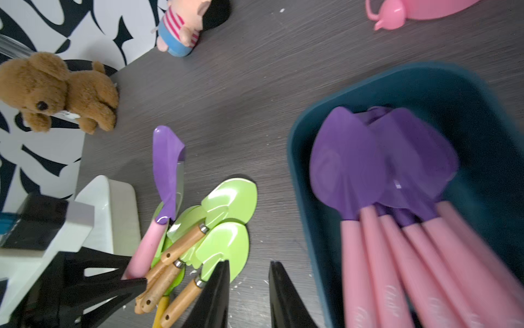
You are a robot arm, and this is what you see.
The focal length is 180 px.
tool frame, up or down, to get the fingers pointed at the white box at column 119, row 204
down
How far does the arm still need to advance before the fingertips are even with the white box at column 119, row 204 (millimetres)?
235 millimetres
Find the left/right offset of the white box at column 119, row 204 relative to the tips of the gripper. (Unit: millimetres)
271 millimetres to the left
